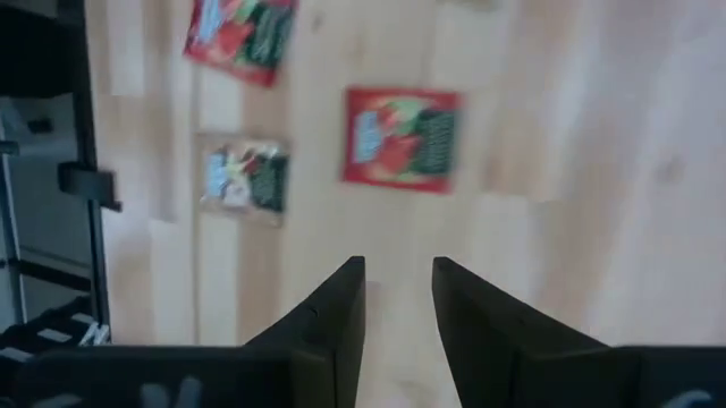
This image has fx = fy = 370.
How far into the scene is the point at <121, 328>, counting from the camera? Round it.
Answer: Roughly 35 centimetres.
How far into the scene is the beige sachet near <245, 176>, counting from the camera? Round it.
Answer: Roughly 28 centimetres.
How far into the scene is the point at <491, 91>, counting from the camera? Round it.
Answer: Roughly 23 centimetres.
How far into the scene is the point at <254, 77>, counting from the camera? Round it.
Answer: Roughly 26 centimetres.
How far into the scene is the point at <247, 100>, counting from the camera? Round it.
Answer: Roughly 27 centimetres.
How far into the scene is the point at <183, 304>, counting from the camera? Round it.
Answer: Roughly 33 centimetres.
